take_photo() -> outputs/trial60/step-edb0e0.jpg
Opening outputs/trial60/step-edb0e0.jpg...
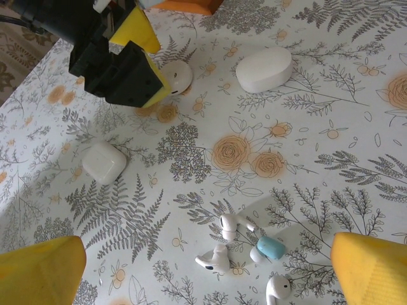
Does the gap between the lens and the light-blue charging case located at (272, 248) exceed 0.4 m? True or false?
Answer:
false
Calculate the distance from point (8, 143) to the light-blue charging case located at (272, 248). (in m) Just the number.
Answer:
0.472
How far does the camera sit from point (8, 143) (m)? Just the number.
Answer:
0.431
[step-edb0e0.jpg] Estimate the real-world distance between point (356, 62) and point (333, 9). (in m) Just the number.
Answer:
0.087
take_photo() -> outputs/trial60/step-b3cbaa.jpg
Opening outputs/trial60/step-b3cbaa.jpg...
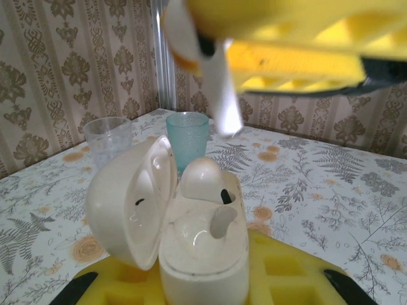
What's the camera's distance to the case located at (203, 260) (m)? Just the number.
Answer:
0.051
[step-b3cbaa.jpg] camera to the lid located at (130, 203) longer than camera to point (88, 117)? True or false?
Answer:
false
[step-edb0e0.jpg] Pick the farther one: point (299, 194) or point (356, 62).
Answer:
point (356, 62)
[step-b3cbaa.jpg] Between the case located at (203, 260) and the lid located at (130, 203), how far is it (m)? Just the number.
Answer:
0.020
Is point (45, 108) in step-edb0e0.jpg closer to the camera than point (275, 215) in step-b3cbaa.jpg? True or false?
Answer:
false
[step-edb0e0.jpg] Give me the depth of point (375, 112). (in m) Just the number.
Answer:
0.221
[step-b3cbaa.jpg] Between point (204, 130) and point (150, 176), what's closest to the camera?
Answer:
point (150, 176)
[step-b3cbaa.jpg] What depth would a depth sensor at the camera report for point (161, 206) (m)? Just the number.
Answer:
0.069
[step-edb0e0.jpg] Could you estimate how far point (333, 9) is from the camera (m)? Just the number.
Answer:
0.289
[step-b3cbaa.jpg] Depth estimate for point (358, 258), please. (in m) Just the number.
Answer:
0.304
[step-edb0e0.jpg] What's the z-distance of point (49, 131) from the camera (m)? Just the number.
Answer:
0.400
